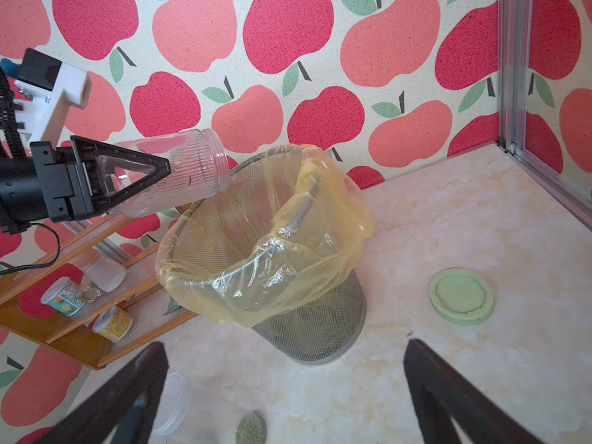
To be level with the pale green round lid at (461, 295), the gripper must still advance 223 mm.
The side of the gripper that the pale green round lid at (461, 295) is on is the right.
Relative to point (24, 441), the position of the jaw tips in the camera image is higher.
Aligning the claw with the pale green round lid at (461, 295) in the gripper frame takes 268 mm to the right and 181 mm down.
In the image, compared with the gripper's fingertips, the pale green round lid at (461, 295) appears higher.
